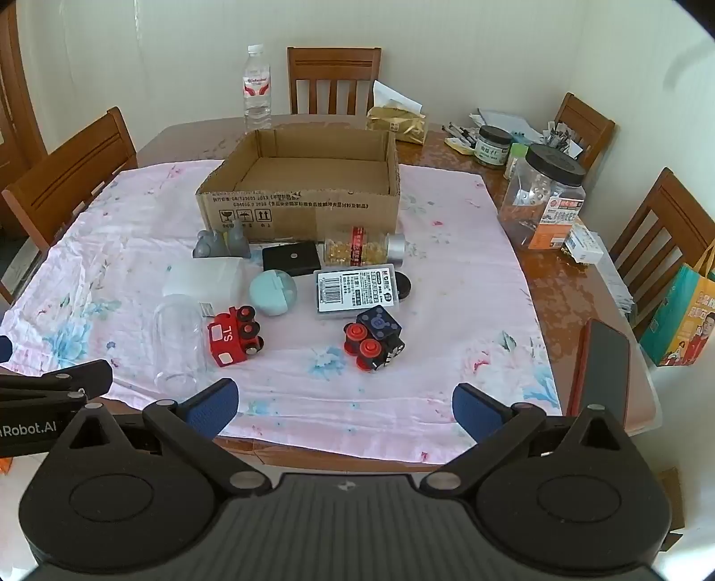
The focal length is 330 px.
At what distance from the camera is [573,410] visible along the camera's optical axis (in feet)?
0.907

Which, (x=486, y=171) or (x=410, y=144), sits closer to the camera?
(x=486, y=171)

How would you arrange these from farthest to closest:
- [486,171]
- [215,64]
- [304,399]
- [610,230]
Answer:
[215,64], [610,230], [486,171], [304,399]

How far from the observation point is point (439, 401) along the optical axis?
29.0 cm

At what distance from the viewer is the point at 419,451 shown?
259mm

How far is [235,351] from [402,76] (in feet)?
4.652

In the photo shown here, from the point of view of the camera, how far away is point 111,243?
419 millimetres

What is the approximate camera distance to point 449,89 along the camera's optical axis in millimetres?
1213

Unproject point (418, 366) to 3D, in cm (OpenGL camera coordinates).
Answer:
(7.0, -5.7, -31.5)

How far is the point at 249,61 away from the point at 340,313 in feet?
1.950

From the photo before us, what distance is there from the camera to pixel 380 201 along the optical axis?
368 mm

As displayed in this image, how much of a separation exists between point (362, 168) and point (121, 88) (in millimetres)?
1546

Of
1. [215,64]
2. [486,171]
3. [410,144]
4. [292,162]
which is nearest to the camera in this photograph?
[292,162]

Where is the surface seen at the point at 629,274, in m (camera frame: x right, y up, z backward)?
(0.989, 0.113, -0.844)

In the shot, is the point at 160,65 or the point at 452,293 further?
the point at 160,65

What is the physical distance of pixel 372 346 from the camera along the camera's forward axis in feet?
0.968

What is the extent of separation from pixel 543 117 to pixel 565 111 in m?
0.157

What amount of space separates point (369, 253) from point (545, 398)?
0.250 meters

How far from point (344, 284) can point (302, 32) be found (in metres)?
1.319

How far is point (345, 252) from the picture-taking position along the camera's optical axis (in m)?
0.374

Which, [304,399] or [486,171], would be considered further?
[486,171]

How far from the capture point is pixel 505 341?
0.335 metres

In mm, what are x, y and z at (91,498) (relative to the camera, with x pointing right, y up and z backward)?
(-45, -34, -39)
